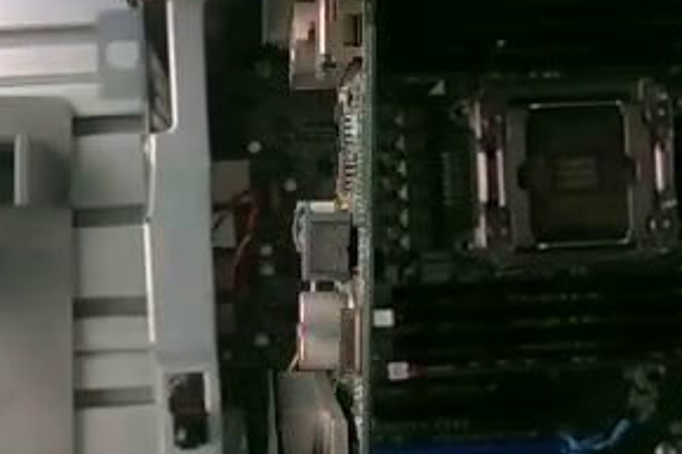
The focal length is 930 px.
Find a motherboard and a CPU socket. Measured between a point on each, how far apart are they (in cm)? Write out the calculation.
Motherboard: at (631, 365), depth ≈ 39.3 cm
CPU socket: at (572, 158), depth ≈ 38.9 cm
Offset in the image plane ≈ 9.1 cm
Depth offset = 39.3 - 38.9 = 0.4 cm
Straight-line distance = sqrt(offset in the image plane^2 + depth offset^2) = sqrt(9.1^2 + 0.4^2) = 9.1 cm
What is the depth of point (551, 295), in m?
0.389
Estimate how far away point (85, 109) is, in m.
0.404
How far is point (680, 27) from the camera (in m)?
0.387
